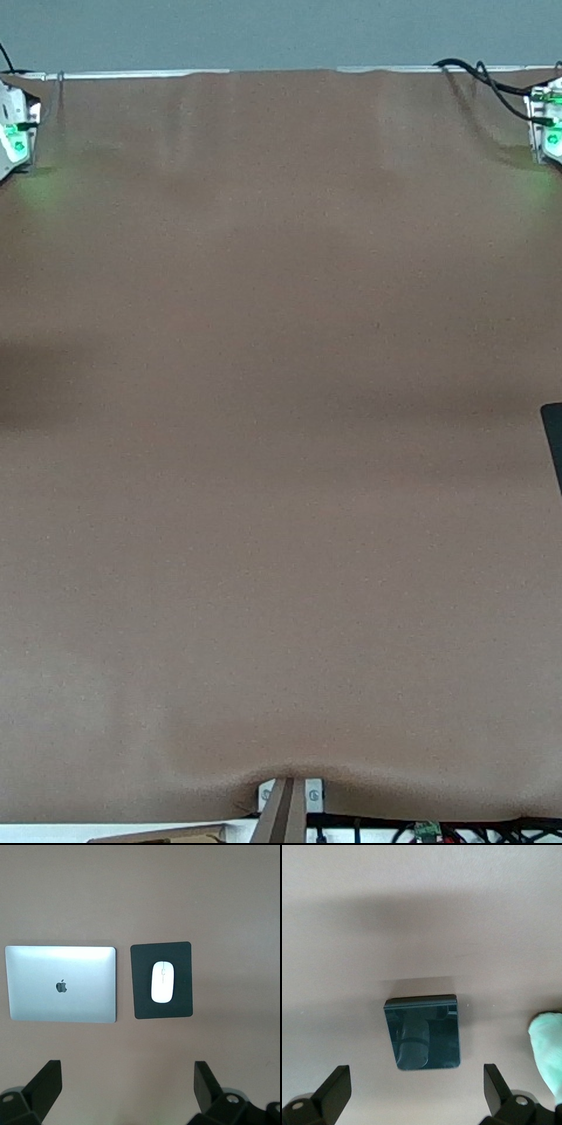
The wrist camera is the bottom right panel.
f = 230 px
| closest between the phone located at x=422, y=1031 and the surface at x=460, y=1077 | phone located at x=422, y=1031 |
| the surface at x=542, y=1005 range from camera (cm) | 22.0 |
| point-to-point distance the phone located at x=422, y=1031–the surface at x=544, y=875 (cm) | 17.6 |
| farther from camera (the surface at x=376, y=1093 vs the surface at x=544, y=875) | surface at x=376, y=1093 |
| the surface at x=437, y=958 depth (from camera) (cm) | 21.0 |
